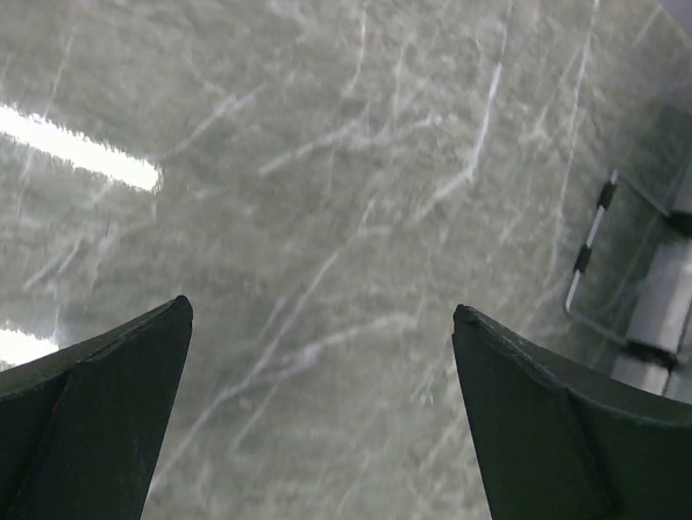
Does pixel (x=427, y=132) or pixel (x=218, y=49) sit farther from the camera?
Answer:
Pixel (x=427, y=132)
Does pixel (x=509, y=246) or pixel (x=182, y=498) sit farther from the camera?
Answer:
Pixel (x=509, y=246)
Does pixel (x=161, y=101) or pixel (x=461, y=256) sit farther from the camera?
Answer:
Pixel (x=461, y=256)
